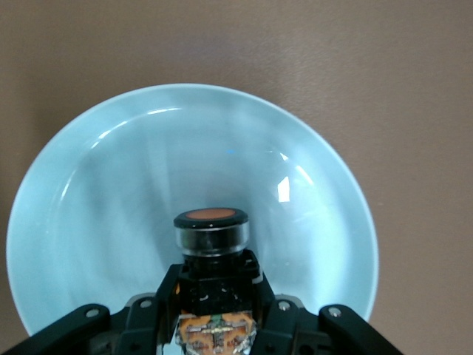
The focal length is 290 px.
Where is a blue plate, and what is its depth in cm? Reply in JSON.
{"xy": [89, 192], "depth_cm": 14.6}
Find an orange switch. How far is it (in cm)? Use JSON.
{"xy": [211, 233], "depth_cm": 12.2}
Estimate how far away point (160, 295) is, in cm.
12.7
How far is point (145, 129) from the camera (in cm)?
13.9
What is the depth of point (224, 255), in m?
0.125
